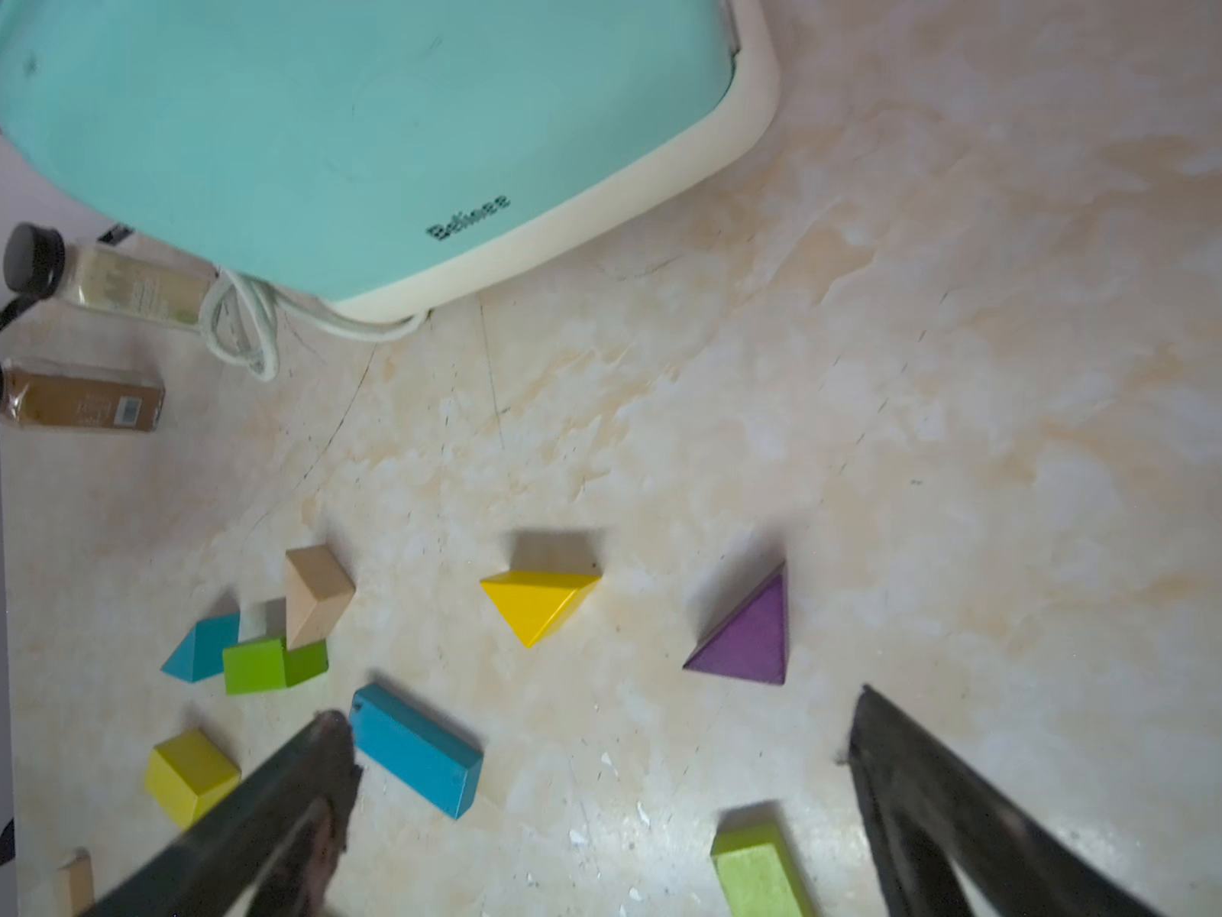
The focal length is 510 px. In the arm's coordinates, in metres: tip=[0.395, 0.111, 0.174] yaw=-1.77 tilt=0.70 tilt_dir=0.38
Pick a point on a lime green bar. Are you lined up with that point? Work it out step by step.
Lime green bar: pixel (751, 861)
Going straight down, the gripper lands at: (740, 609)
Offset right in the image ≈ -0.001 m
Offset up in the image ≈ -0.102 m
Image right, in the arm's axes = (cos(yaw), sin(yaw)) = (cos(-1.77), sin(-1.77)) = (-0.198, -0.980)
Image up, in the arm's axes = (-sin(yaw), cos(yaw)) = (0.980, -0.198)
Move = offset right × image right + offset up × image up = -0.001 × (-0.198, -0.980) + (-0.102) × (0.980, -0.198) = (-0.100, 0.021) m
Goal = tip + move = (0.395, 0.111) + (-0.100, 0.021) = (0.295, 0.132) m
Distance to move = √((-0.100)² + 0.021²) = 0.102 m
Lined up (within 0.02 m)? 0.102 ≥ 0.02, so no
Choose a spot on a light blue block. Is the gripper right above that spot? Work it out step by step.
Light blue block: pixel (430, 759)
Going straight down, the gripper lands at: (740, 609)
Offset right in the image ≈ -0.179 m
Offset up in the image ≈ -0.095 m
Image right, in the arm's axes = (cos(yaw), sin(yaw)) = (cos(-1.77), sin(-1.77)) = (-0.198, -0.980)
Image up, in the arm's axes = (-sin(yaw), cos(yaw)) = (0.980, -0.198)
Move = offset right × image right + offset up × image up = -0.179 × (-0.198, -0.980) + (-0.095) × (0.980, -0.198) = (-0.058, 0.194) m
Goal = tip + move = (0.395, 0.111) + (-0.058, 0.194) = (0.337, 0.305) m
Distance to move = √((-0.058)² + 0.194²) = 0.202 m
Lined up (within 0.02 m)? 0.202 ≥ 0.02, so no
